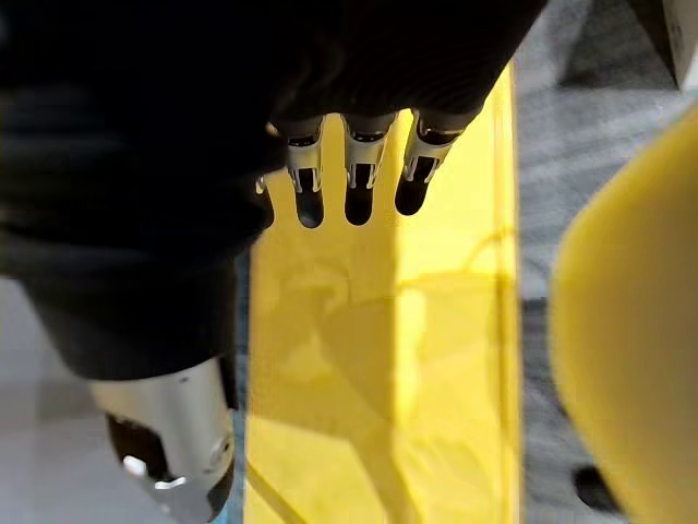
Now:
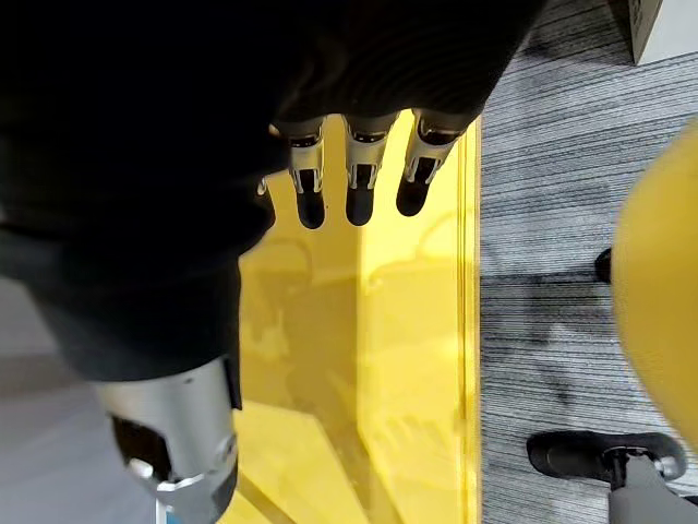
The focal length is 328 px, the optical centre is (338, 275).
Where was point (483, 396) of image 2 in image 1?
[527, 427]
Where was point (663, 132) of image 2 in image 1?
out of view
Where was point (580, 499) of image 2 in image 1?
out of view
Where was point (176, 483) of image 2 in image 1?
on the gripper
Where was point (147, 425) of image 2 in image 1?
on the gripper
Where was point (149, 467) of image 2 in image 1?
on the gripper
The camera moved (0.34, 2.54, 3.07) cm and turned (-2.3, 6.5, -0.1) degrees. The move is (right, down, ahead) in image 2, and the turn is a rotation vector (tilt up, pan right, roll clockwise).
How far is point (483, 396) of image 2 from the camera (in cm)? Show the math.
Same point in image 1: (527, 427)
Lens distortion: small
With the camera's turn undone = (527, 427) rotated by (2.3, -6.5, 0.1) degrees = (477, 404)
Parallax in y = 404 − 396 = 8 px, too small to triangulate
Depth ≈ 57.2 cm
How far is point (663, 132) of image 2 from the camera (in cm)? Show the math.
Same point in image 1: out of view, so can't triangulate
Depth ≈ 43.8 cm
